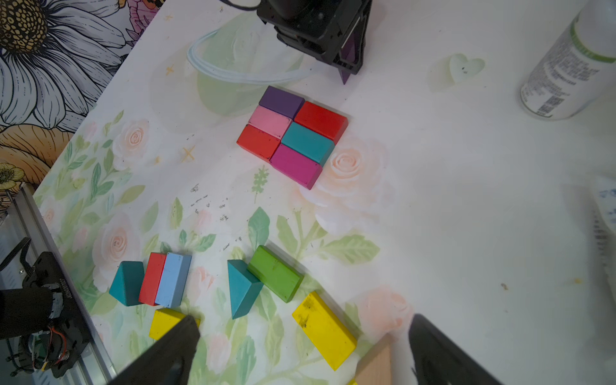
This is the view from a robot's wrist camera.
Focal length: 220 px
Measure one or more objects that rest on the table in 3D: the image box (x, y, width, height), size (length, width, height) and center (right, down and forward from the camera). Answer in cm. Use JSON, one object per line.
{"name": "wooden block", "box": [227, 260, 36, 59], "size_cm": [5.4, 3.0, 3.0], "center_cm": [-6.4, 9.6, 23.3]}
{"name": "light blue block", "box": [155, 253, 37, 55], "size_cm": [5.9, 3.0, 1.6], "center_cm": [-17.2, 10.5, 27.2]}

